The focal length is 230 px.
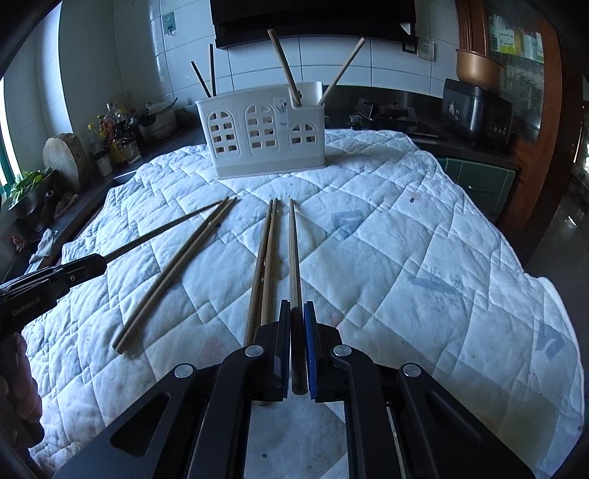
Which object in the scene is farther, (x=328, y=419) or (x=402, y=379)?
(x=328, y=419)

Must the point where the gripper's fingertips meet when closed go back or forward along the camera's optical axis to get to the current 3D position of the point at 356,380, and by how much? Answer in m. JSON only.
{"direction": "back", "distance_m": 0.067}

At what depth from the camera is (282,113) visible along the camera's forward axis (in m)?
0.286

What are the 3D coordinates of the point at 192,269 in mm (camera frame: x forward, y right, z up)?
(215, -102, -19)

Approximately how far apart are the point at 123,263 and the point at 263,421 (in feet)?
0.816

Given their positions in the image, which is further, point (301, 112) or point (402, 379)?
point (301, 112)

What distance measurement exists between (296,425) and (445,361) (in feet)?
0.376

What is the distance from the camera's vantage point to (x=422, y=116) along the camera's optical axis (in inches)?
31.91

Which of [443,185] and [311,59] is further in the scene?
[311,59]

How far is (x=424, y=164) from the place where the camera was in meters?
0.349

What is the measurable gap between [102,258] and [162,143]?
35.53 inches

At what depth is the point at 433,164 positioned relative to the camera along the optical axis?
1.133 feet

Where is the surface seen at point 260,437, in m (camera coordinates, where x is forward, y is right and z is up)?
(0.105, -0.021, -0.117)

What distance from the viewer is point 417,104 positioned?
83.1cm

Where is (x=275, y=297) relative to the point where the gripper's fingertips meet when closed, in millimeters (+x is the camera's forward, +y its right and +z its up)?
(57, -16, -2)

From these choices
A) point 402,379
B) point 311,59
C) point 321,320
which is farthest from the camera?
point 311,59

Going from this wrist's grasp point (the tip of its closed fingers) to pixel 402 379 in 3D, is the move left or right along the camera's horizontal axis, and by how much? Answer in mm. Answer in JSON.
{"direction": "right", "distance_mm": 36}

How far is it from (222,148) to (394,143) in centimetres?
36.3

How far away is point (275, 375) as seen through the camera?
0.227 feet

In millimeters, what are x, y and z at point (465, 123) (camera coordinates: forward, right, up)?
(558, 636, 470)

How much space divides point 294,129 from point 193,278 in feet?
0.827

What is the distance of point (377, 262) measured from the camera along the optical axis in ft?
0.665

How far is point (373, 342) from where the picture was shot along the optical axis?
0.148m

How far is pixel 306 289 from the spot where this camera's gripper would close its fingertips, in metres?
0.061

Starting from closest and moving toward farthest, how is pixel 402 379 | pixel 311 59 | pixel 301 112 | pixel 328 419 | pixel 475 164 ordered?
1. pixel 402 379
2. pixel 328 419
3. pixel 301 112
4. pixel 475 164
5. pixel 311 59

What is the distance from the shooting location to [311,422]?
0.112 metres

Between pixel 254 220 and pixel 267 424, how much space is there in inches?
8.36
